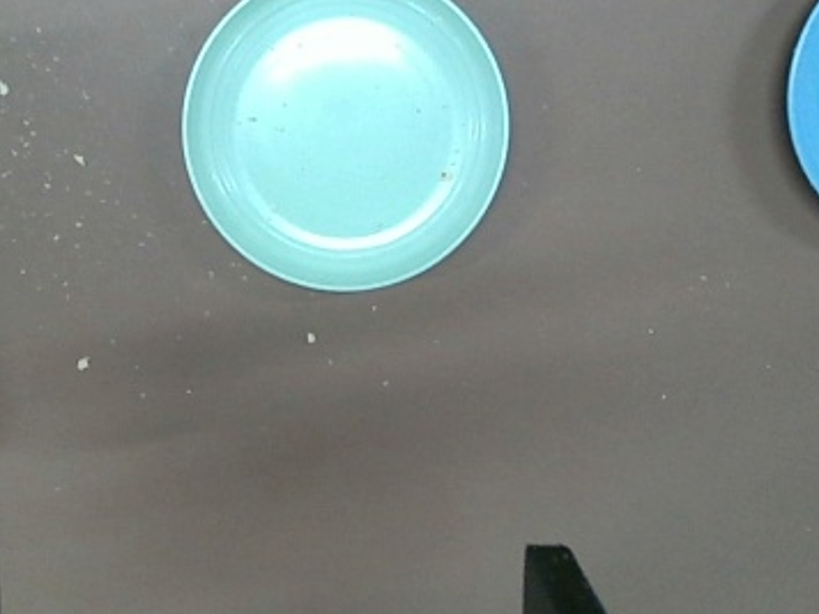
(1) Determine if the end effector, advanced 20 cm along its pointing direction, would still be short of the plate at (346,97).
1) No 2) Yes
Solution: 2)
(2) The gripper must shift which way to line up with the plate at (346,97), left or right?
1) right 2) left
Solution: 1)
